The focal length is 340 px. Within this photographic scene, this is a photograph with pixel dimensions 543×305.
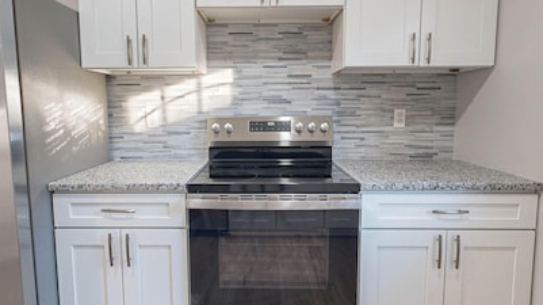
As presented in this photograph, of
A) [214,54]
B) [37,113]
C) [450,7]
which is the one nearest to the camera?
[37,113]

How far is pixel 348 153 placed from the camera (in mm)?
2203

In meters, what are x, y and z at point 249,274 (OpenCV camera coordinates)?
(-0.10, 0.55, 1.57)

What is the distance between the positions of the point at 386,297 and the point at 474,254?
440 mm

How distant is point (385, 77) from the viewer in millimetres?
2138

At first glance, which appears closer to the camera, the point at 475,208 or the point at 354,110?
the point at 475,208

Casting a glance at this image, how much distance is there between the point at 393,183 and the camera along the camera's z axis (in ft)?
5.16

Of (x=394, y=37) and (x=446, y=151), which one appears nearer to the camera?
(x=394, y=37)

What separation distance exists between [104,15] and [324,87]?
1.29 metres

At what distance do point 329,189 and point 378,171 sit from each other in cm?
45

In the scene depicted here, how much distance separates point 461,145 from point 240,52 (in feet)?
4.79

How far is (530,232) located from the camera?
1.59 metres

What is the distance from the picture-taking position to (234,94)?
2.11m

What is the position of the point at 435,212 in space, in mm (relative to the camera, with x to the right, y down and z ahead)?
(729, 263, 1591)

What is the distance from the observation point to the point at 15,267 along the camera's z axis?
1.33 meters

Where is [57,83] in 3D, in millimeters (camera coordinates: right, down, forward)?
(-996, -322, 1524)

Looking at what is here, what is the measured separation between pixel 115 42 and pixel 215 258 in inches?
46.8

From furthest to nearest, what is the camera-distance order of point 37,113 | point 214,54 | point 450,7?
point 214,54
point 450,7
point 37,113

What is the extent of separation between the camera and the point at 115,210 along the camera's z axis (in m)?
1.55

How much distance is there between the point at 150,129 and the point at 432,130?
69.9 inches

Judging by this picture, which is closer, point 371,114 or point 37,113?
point 37,113

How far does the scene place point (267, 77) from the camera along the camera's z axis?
210 cm

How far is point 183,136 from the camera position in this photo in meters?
2.14
